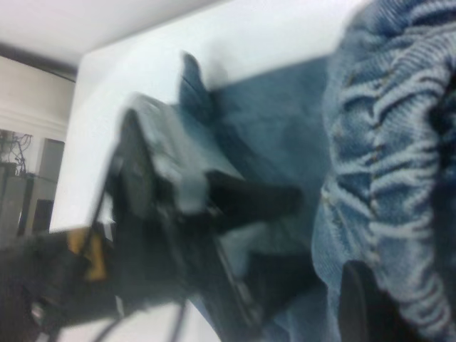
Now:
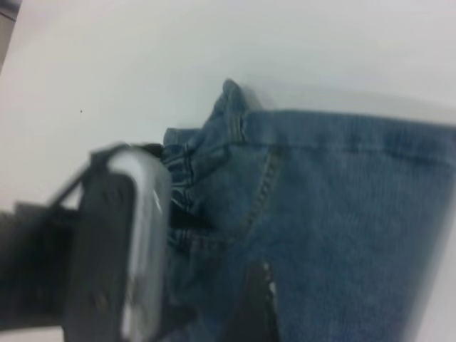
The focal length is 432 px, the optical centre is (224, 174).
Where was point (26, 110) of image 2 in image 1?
[91, 160]
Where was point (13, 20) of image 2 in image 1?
[73, 81]
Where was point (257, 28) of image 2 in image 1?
[301, 30]
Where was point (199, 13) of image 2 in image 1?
[241, 31]
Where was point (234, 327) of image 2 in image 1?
on the gripper
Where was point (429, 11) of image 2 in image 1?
out of view
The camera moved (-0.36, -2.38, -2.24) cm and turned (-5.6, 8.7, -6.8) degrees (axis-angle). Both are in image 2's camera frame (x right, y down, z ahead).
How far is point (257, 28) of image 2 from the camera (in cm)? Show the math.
Same point in image 1: (301, 30)
Lens distortion: small
Without the rotation = (301, 30) rotated by (5.6, -8.7, 6.8) degrees = (256, -9)
Parallax in y = -9 - 28 = -37 px
Pixels from centre = -9 - 174 = -183 px
Depth = (focal length * move down - pixels from centre * move ahead) / parallax = (432 * (-2.38) - (-183) * (-2.24)) / (-37) = (-1028.16 - 409.92) / (-37) = -1438.08 / (-37) = 38.9 cm
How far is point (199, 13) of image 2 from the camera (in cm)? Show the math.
Same point in image 1: (241, 31)
Lens distortion: small
Without the rotation = (241, 31) rotated by (5.6, -8.7, 6.8) degrees = (195, -19)
Parallax in y = -19 - 13 = -32 px
Pixels from centre = -19 - 174 = -193 px
Depth = (focal length * move down - pixels from centre * move ahead) / parallax = (432 * (-2.38) - (-193) * (-2.24)) / (-32) = (-1028.16 - 432.32) / (-32) = -1460.48 / (-32) = 45.6 cm
